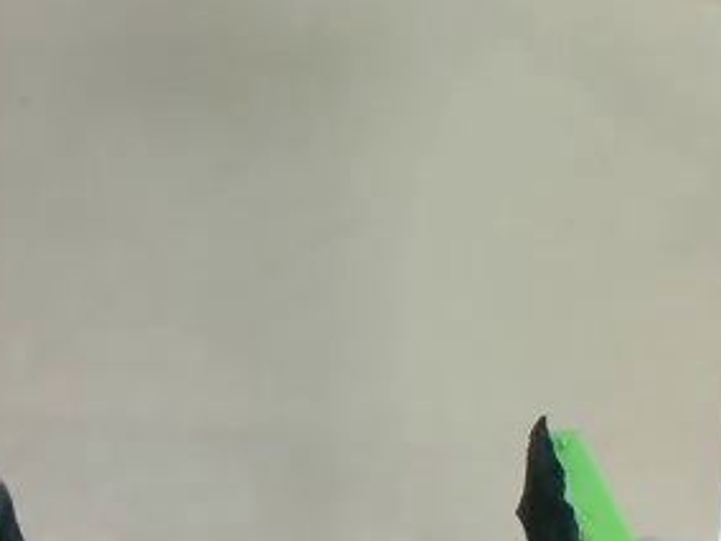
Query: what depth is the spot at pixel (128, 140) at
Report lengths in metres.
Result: 0.29 meters
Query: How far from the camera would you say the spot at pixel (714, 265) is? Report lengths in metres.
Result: 0.32 meters
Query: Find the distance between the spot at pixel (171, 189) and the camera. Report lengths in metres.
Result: 0.29 meters
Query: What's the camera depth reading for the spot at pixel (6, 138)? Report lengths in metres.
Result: 0.28 meters
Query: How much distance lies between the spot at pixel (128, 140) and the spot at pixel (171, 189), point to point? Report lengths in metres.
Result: 0.02 meters
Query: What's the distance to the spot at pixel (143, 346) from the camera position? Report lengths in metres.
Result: 0.30 meters
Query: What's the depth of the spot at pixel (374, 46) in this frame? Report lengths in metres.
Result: 0.30 meters
